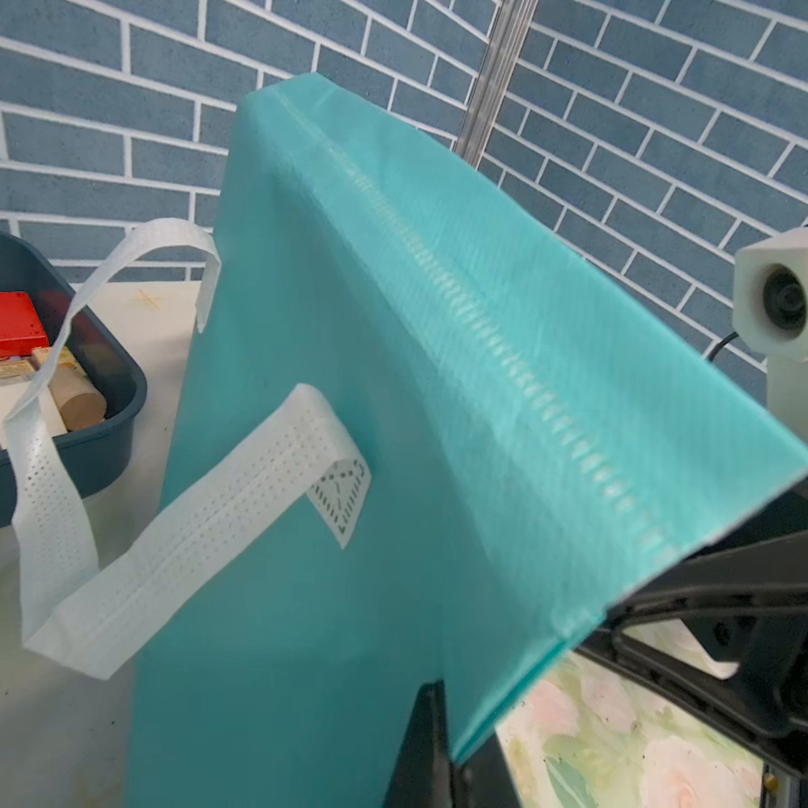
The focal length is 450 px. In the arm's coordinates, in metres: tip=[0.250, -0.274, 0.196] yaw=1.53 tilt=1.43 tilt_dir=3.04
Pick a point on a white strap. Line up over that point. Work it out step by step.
White strap: pixel (183, 553)
Spot straight below the gripper: (449, 689)
Error right in the picture ≈ -0.068 m
Error up in the picture ≈ 0.036 m
Picture right, in the arm's axes = (cos(yaw), sin(yaw)) = (cos(1.53), sin(1.53)) = (0.041, 0.999)
Picture up, in the arm's axes = (-sin(yaw), cos(yaw)) = (-0.999, 0.041)
Move = error right · picture right + error up · picture up = -0.068 · (0.041, 0.999) + 0.036 · (-0.999, 0.041) = (-0.039, -0.066) m
New position = tip + move = (0.250, -0.274) + (-0.039, -0.066) = (0.211, -0.340) m
Distance to move = √((-0.039)² + (-0.066)²) = 0.077 m
Already lined up (within 0.02 m)? 0.077 ≥ 0.02, so no
